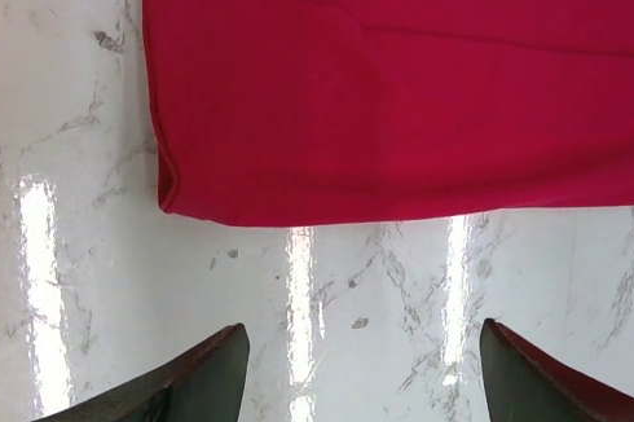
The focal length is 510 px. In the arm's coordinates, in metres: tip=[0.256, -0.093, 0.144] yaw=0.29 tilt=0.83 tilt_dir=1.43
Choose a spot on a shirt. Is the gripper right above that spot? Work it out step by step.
Shirt: pixel (439, 101)
Where the gripper would land: (258, 272)
Gap right in the image ≈ 0.106 m
Gap up in the image ≈ 0.095 m
Image right, in the arm's axes = (cos(yaw), sin(yaw)) = (cos(0.29), sin(0.29)) = (0.958, 0.286)
Image up, in the arm's axes = (-sin(yaw), cos(yaw)) = (-0.286, 0.958)
Move = gap right × image right + gap up × image up = 0.106 × (0.958, 0.286) + 0.095 × (-0.286, 0.958) = (0.074, 0.121) m
New position = tip + move = (0.256, -0.093) + (0.074, 0.121) = (0.330, 0.028) m
Length of the move = √(0.074² + 0.121²) = 0.142 m
Lined up (within 0.02 m)? 0.142 ≥ 0.02, so no
